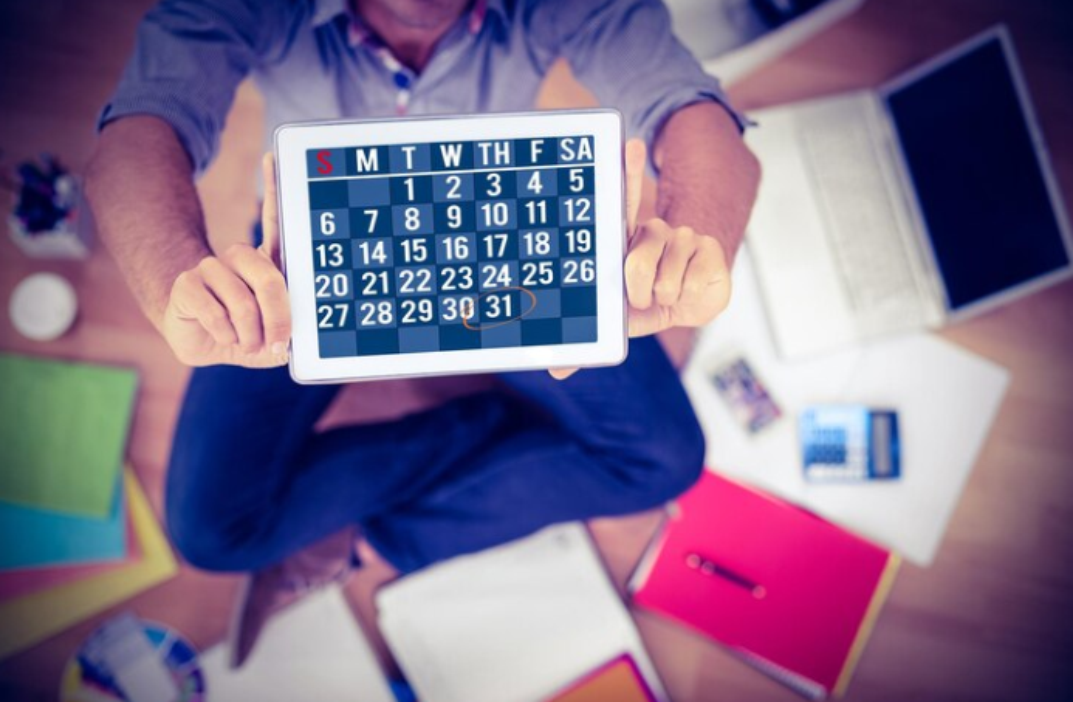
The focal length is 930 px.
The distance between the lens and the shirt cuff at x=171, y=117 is 82.5 cm.
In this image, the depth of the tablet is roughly 74.1 cm.
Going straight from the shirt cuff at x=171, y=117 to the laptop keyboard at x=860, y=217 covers 73.8 cm.
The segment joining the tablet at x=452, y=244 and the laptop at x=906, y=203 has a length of 59.4 cm.
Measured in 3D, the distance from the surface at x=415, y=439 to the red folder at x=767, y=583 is 43.3 cm.
